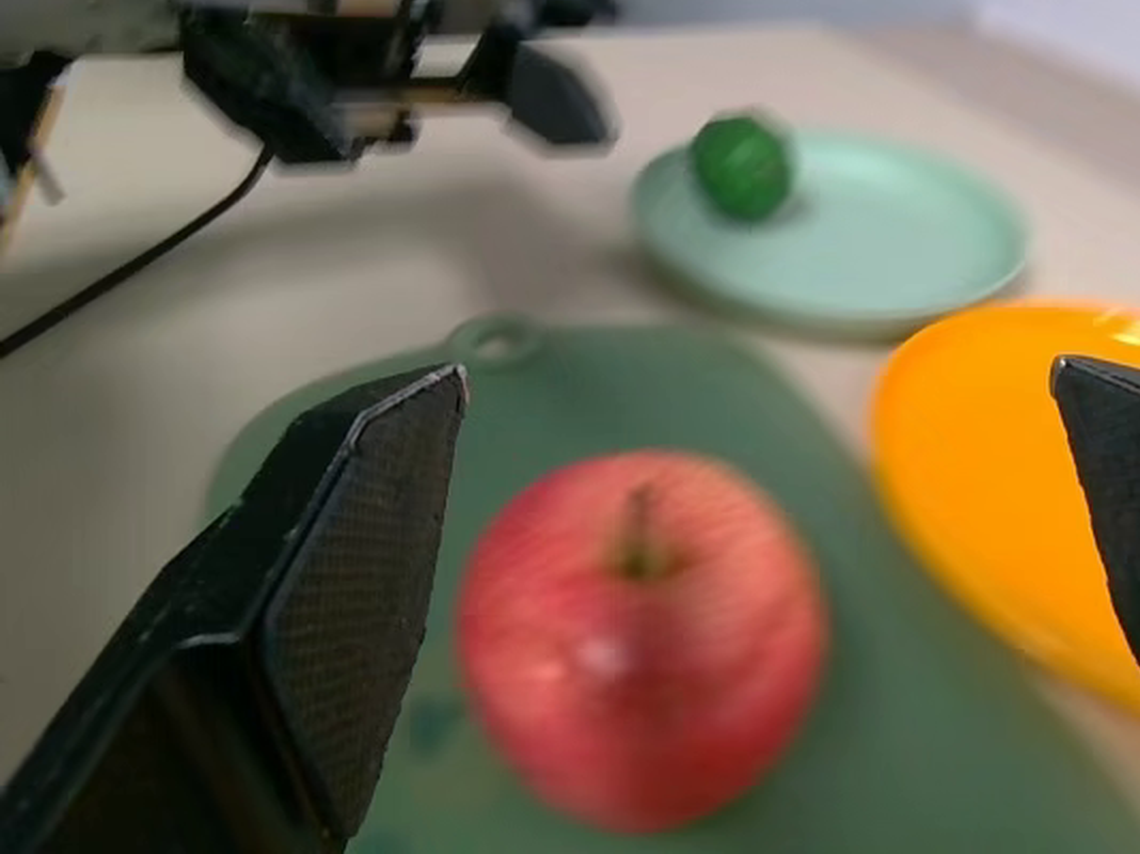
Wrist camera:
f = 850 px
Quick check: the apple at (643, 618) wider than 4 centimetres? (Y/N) Y.
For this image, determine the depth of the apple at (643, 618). Roughly 16.4 centimetres.
